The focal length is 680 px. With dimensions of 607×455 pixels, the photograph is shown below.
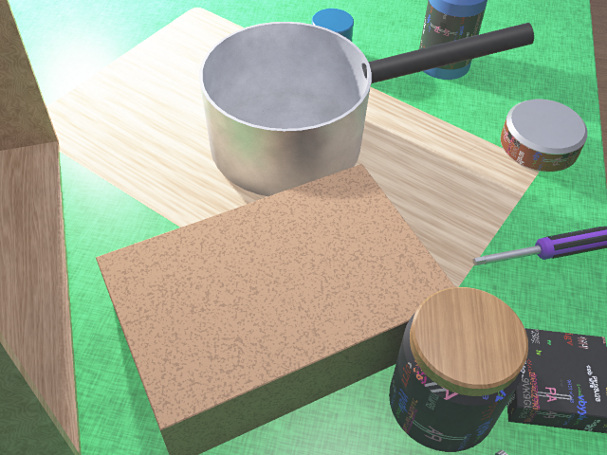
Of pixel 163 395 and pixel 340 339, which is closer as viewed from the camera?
pixel 163 395

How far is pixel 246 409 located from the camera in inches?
19.68

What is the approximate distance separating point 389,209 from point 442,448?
7.91 inches

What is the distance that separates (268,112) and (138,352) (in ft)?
1.173

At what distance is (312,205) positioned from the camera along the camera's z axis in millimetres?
591

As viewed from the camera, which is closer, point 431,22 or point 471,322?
point 471,322

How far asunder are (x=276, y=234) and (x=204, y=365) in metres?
0.132

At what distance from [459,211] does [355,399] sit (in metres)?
0.234

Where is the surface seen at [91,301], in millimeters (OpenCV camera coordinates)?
(-190, 67, 607)

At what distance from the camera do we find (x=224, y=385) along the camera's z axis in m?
0.482

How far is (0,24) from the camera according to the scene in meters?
0.607

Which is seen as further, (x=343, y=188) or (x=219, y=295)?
(x=343, y=188)

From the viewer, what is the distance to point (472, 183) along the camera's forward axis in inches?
27.88

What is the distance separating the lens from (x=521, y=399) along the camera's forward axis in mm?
525

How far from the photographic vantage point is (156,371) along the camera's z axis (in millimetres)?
488

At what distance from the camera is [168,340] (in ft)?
1.653

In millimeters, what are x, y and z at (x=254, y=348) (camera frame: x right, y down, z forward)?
(-36, 90, 502)
